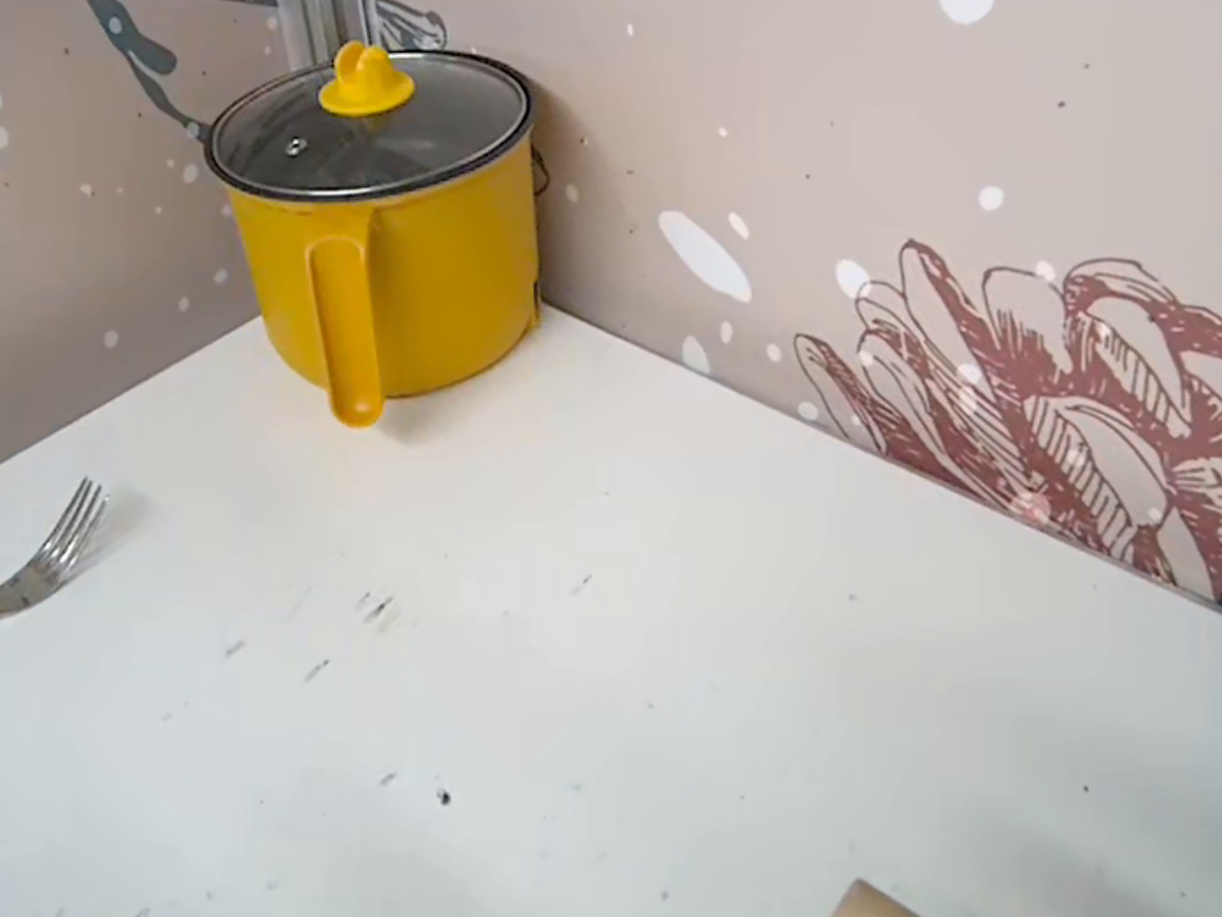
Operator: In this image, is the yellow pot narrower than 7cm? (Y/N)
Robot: N
